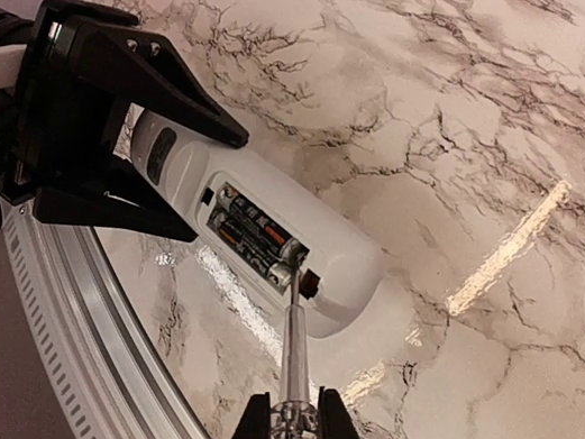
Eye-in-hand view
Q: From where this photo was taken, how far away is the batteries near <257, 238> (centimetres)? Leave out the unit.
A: 14.3
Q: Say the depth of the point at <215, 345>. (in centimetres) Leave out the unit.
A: 24.0
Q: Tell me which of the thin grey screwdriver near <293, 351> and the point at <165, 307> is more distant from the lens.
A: point at <165, 307>
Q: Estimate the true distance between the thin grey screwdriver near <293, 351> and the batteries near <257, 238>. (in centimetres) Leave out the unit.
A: 5.0
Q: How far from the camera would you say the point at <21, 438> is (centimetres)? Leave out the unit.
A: 28.8
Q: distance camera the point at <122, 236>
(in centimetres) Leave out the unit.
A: 29.2
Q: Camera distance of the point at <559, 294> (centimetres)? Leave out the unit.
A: 17.5
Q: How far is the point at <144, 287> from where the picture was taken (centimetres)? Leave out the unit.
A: 27.2
